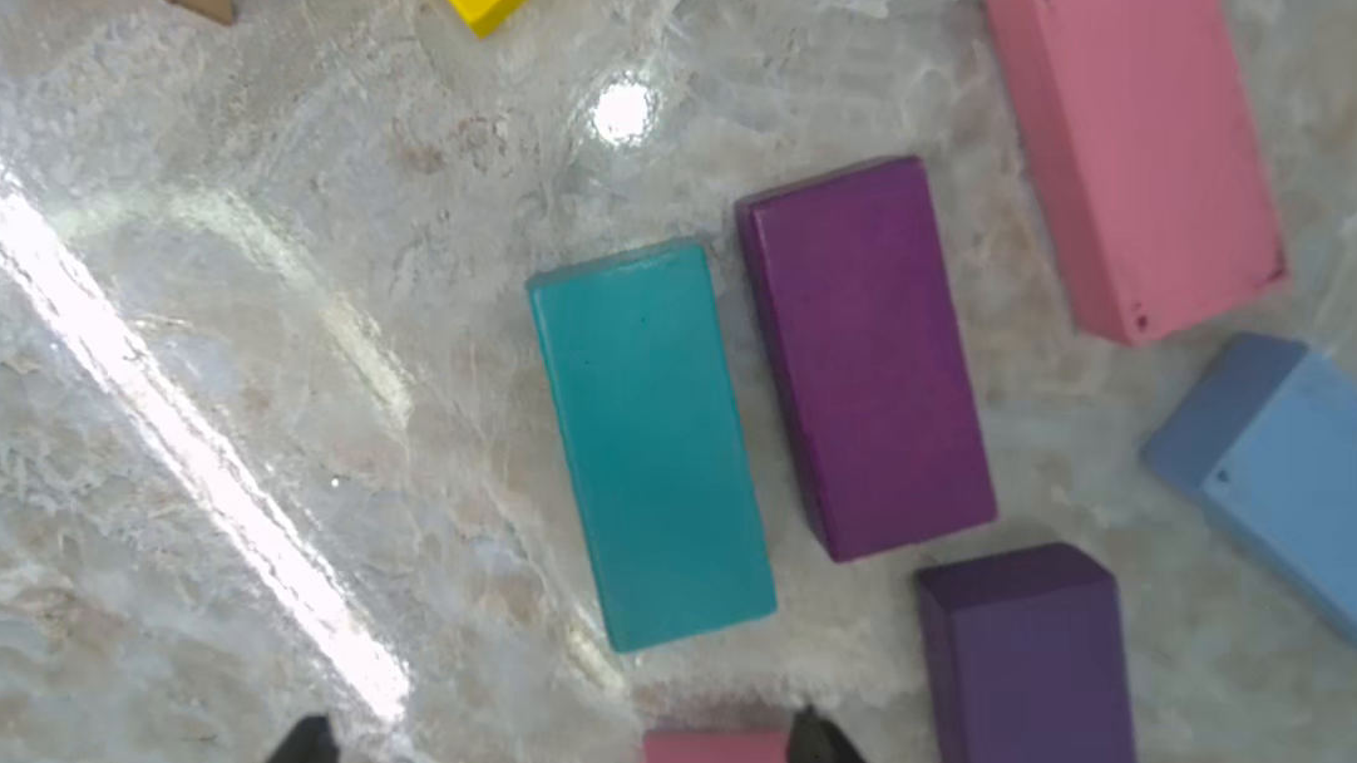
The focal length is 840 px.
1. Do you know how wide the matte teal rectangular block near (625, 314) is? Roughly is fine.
About 1 inch.
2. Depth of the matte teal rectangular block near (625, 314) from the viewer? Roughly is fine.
About 5 inches.
